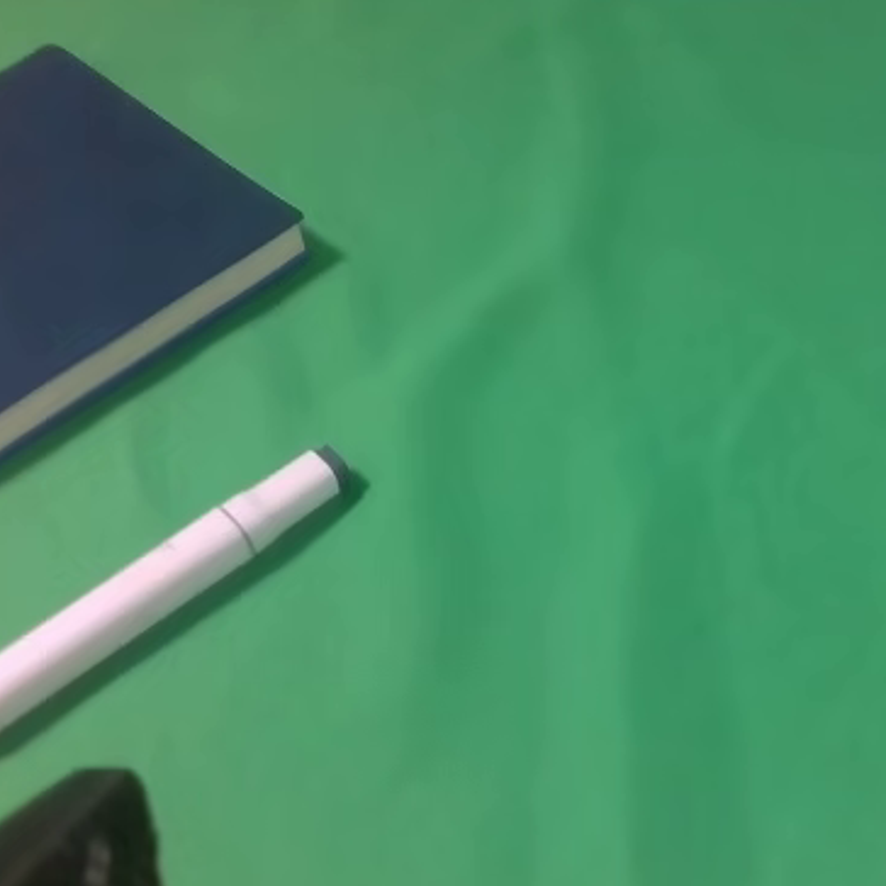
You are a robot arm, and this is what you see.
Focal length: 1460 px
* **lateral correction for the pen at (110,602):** left
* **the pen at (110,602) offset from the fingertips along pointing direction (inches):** 10.3
